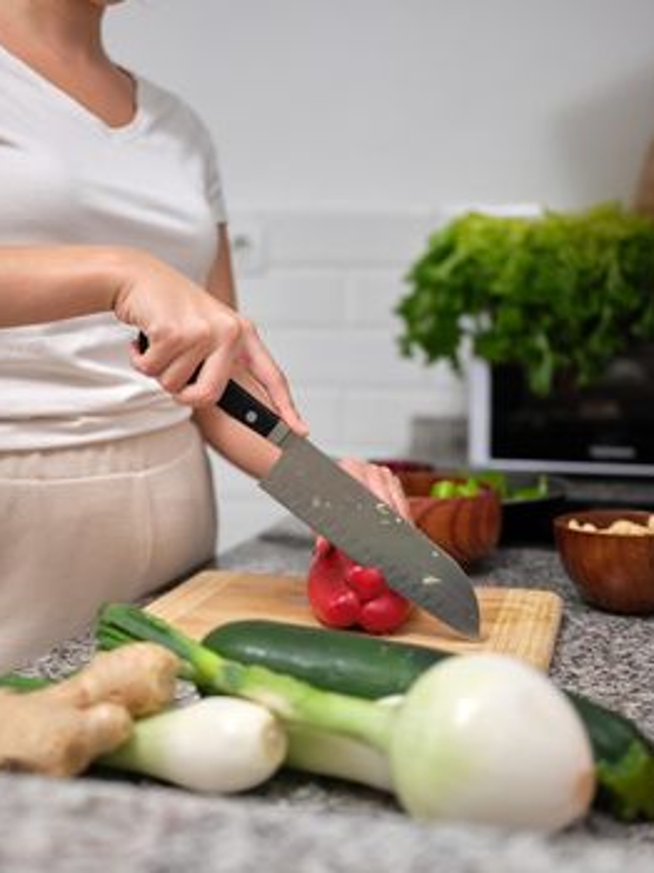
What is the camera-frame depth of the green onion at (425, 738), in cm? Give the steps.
Opposite edges: (99, 638), (567, 698)
Real span across the line of sight ≈ 20.9 cm
Apparent span = √((567 − 99)² + (698 − 638)²) = 472 px
Focal length ≈ 1210 px
Depth = focal length × real span / apparent span = 1210 × 20.9 / 472 = 53.6 cm
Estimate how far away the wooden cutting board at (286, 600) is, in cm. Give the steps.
Opposite edges: (152, 600), (558, 639)
Real span across the line of sight ≈ 33.6 cm
Apparent span = √((558 − 152)² + (639 − 600)²) = 408 px
Depth = focal length × real span / apparent span = 1210 × 33.6 / 408 = 99.6 cm
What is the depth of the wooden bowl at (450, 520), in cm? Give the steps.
Opposite edges: (402, 471), (494, 552)
Real span across the line of sight ≈ 11.6 cm
Apparent span = √((494 − 402)² + (552 − 471)²) = 123 px
Depth = focal length × real span / apparent span = 1210 × 11.6 / 123 = 114.1 cm
